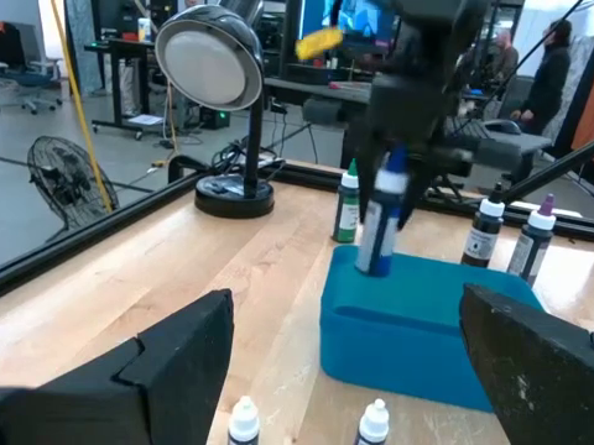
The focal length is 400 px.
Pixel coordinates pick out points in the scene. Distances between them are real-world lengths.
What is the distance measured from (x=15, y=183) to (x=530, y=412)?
120.95 inches

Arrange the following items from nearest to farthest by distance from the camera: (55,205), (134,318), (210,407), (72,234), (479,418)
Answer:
(210,407) < (479,418) < (134,318) < (72,234) < (55,205)

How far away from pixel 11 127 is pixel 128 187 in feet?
6.011

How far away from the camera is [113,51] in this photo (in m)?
3.529

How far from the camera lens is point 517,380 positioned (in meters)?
0.080

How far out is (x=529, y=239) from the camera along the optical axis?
471mm

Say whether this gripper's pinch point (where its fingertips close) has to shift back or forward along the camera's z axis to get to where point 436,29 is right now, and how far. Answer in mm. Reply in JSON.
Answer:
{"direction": "forward", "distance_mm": 131}

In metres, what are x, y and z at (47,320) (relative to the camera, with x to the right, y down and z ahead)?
(-0.225, 0.089, 0.363)

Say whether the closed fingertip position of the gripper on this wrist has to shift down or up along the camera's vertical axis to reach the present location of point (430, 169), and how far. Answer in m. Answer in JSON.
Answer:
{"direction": "up", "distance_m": 0.062}

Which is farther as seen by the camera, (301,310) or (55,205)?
(55,205)

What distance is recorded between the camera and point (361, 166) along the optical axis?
12.95 inches

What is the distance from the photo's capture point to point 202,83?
47.6 centimetres

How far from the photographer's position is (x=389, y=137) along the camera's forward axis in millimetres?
277

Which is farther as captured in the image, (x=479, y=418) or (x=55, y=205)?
(x=55, y=205)

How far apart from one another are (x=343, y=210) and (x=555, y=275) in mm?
301

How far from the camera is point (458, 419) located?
11.72 inches

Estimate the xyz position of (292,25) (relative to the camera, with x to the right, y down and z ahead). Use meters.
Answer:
(-0.012, -0.561, 1.143)

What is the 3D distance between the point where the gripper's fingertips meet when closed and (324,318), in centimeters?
21.0

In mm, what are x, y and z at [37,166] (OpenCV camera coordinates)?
(-1130, -245, 1764)

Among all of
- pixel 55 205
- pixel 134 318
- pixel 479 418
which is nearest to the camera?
pixel 479 418

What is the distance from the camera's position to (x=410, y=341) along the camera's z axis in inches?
11.87

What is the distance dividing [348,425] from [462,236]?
0.426 meters

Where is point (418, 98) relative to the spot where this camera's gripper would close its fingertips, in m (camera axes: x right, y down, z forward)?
(0.067, -0.101, 0.151)

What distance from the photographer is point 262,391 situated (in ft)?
1.016

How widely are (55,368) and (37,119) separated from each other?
4454 millimetres

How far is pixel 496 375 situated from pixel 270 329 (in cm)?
30.7

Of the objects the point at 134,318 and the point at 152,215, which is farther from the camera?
the point at 152,215
